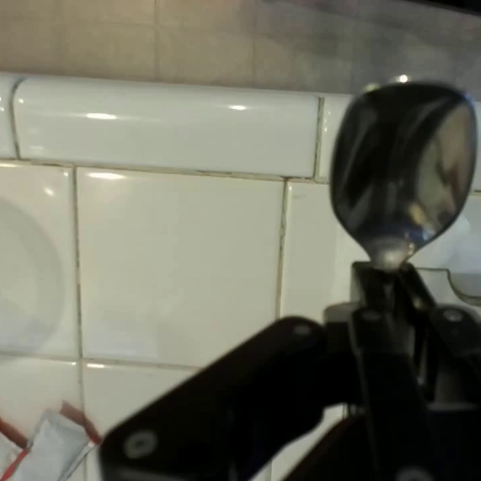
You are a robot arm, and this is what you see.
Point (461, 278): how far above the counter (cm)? It's 2.9 centimetres up.
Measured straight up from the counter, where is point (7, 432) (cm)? It's 0.0 centimetres up.
